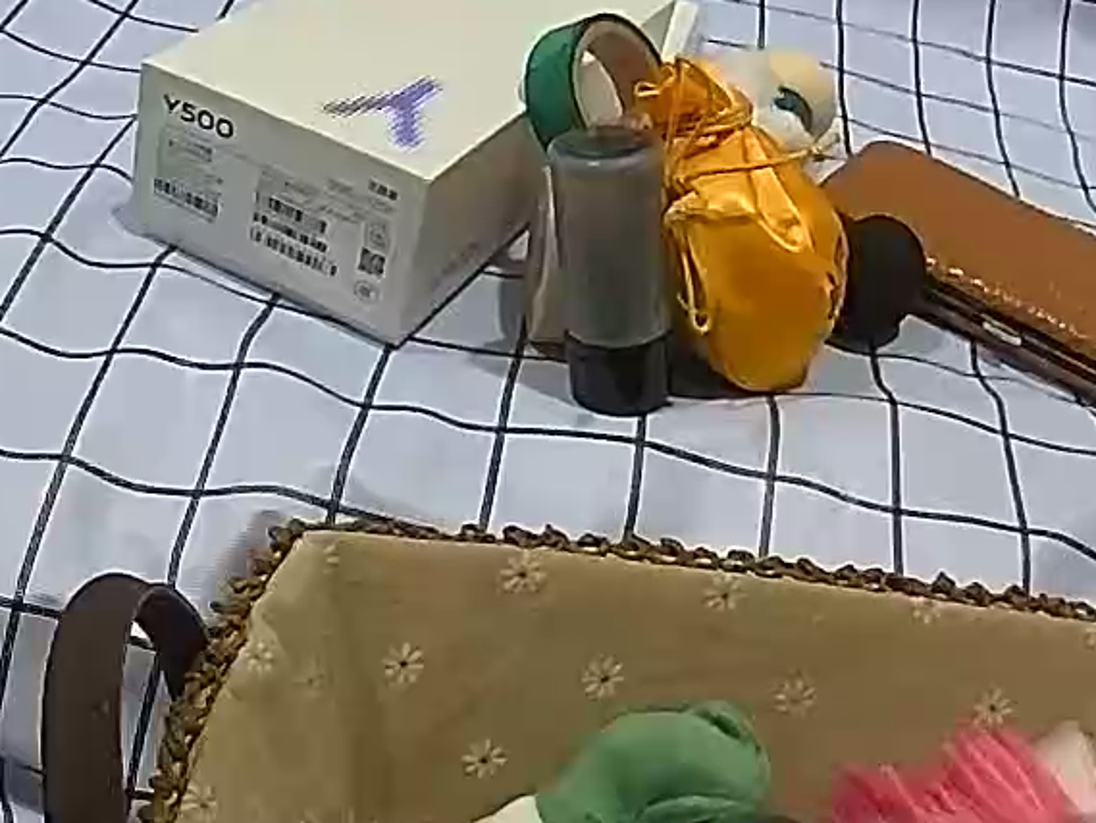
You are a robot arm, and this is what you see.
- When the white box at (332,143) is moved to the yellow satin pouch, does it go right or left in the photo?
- Right.
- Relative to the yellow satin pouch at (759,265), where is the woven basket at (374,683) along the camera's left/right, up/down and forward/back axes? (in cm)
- Left 9.6 centimeters, down 10.1 centimeters, back 2.3 centimeters.
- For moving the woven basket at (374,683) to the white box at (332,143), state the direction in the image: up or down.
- Up.
